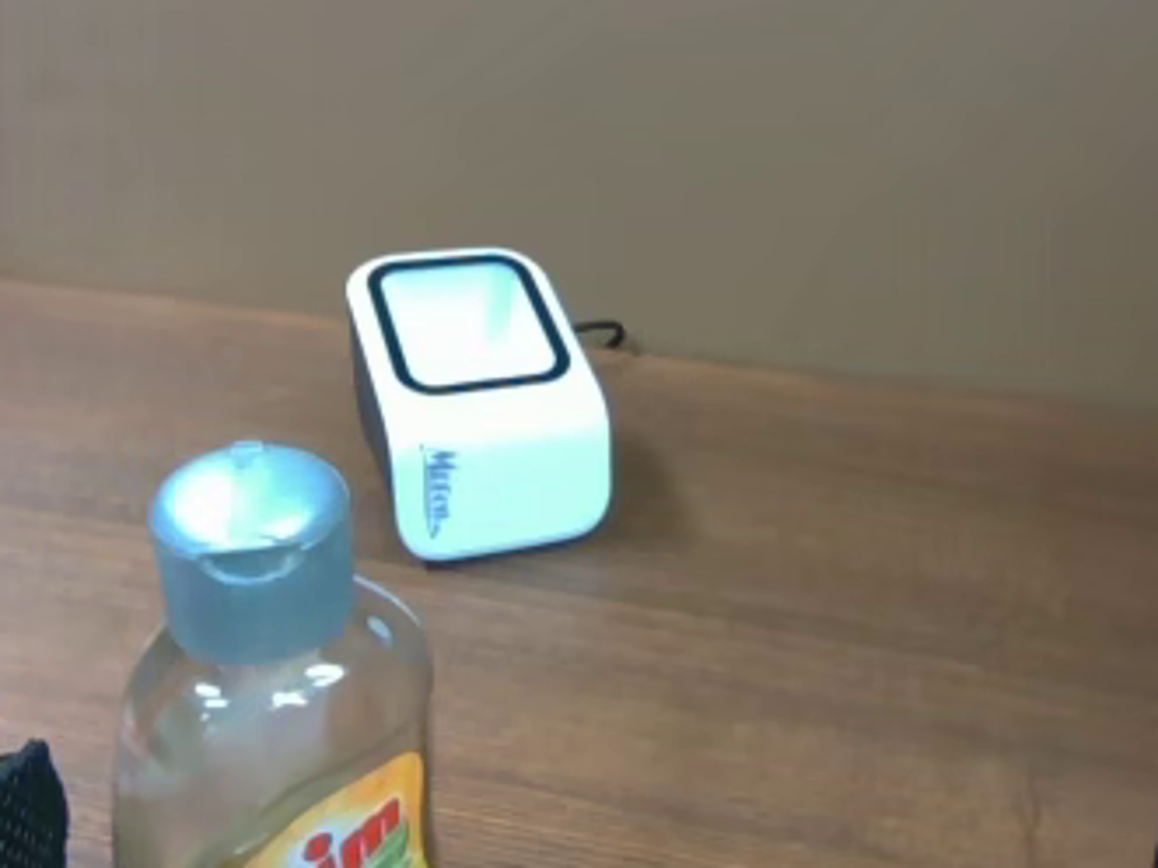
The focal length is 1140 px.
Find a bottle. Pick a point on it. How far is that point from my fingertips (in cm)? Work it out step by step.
Where the fingertips would meet: at (608, 814), depth ≈ 9.5 cm
Bottle: at (267, 803), depth ≈ 18.8 cm
Forward = object depth - fingertip depth = 18.8 - 9.5 = 9.3 cm
Right of the fingertips ≈ -5.7 cm
Down from the fingertips ≈ 3.3 cm
Straight-line distance = √(forward² + right² + down²) = √(9.3² + (-5.7)² + 3.3²) = 11.4 cm
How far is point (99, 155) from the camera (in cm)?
65.5
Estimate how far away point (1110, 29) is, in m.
0.525
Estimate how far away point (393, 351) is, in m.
0.458
